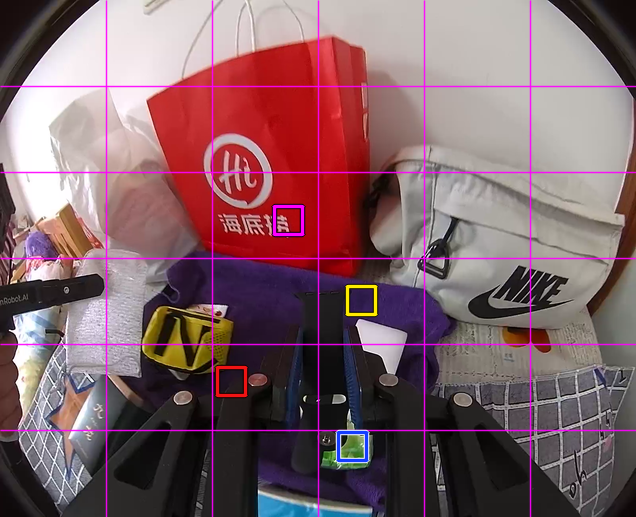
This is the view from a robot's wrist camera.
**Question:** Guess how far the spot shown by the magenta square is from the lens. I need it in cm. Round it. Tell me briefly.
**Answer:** It's roughly 25 centimetres from the lens.

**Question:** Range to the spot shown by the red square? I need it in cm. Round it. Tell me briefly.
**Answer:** It's roughly 22 centimetres from the lens.

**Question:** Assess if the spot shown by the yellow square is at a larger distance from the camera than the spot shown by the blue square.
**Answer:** Yes.

